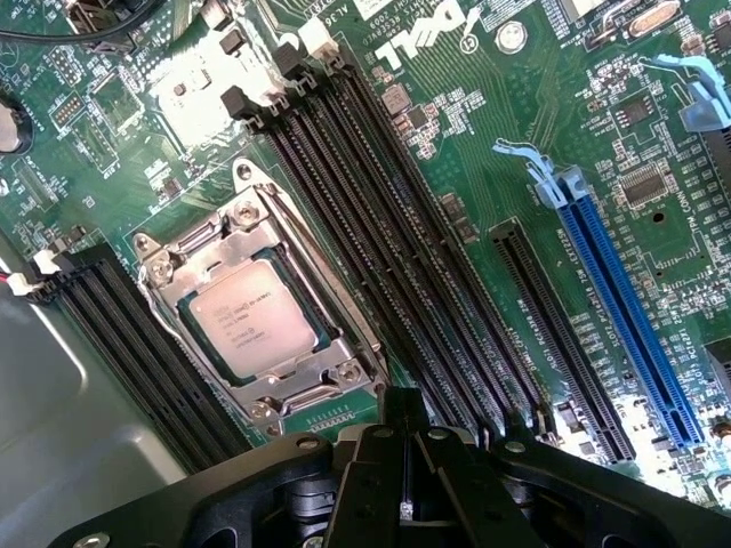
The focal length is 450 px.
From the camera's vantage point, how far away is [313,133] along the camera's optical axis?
14.4 centimetres

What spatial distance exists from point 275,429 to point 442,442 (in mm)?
113

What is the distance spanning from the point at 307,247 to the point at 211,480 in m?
0.09

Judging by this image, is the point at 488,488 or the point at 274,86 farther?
the point at 274,86

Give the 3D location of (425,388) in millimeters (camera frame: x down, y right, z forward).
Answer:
(40, 22, 166)

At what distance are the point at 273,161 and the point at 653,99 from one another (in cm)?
11.6

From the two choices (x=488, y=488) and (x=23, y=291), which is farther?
(x=23, y=291)

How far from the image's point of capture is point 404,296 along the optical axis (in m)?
0.16

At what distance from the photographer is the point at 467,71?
5.16 inches

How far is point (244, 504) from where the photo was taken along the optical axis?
89 mm

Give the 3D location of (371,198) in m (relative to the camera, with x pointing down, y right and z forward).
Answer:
(-0.027, 0.002, 0.149)

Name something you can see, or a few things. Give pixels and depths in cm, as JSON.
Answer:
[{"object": "metal retention bracket", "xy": [344, 331], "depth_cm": 16.8}, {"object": "cpu", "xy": [252, 321], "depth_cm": 17.0}, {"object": "motherboard", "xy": [490, 194], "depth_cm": 14.1}]

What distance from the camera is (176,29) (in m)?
0.15

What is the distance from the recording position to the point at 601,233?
12.7 centimetres

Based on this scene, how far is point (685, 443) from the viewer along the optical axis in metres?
0.14

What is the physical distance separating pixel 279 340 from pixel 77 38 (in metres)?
0.12

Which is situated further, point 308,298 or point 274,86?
point 308,298

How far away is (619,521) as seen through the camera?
0.263ft
